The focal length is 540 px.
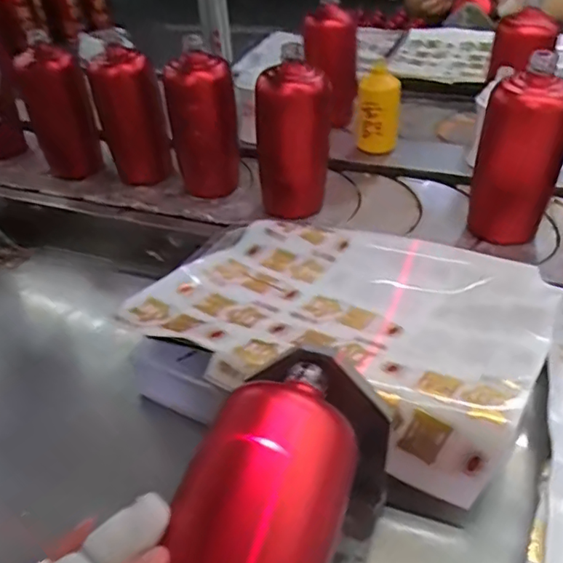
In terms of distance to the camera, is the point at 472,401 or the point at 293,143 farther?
the point at 293,143

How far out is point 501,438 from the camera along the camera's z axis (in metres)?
0.34

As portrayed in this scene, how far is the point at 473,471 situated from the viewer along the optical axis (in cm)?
34.8

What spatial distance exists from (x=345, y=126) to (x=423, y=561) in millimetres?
645

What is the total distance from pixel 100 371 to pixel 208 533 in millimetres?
488

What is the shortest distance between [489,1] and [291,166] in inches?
28.54

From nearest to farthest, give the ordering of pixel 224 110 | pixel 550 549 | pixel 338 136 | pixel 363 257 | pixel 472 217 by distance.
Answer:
pixel 550 549
pixel 363 257
pixel 472 217
pixel 224 110
pixel 338 136

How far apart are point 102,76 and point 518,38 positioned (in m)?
0.53

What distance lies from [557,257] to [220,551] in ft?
1.57

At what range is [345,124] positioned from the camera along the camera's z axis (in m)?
0.83

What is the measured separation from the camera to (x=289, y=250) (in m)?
0.54

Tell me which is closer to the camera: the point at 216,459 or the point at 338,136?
the point at 216,459

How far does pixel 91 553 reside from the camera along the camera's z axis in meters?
0.24

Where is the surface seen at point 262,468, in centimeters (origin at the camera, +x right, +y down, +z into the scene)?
(-0.9, 8.9, 25.9)

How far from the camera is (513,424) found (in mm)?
342

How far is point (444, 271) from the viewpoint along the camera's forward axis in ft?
1.63

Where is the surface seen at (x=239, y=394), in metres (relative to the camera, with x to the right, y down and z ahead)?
(-0.023, 0.061, 0.294)

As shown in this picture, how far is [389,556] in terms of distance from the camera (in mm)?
342

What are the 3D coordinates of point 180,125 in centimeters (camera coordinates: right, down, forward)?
(-11.9, -18.4, 63.9)

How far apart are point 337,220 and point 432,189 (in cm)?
13.2

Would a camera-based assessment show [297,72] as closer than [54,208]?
Yes

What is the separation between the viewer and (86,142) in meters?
0.76

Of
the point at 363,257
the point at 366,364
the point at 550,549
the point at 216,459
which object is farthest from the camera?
the point at 363,257
